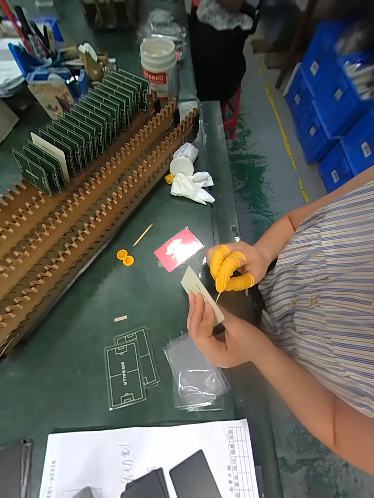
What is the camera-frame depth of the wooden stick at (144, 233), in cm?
34.4
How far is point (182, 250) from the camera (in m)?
0.33
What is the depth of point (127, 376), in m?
0.27
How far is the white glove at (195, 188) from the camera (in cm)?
36.7
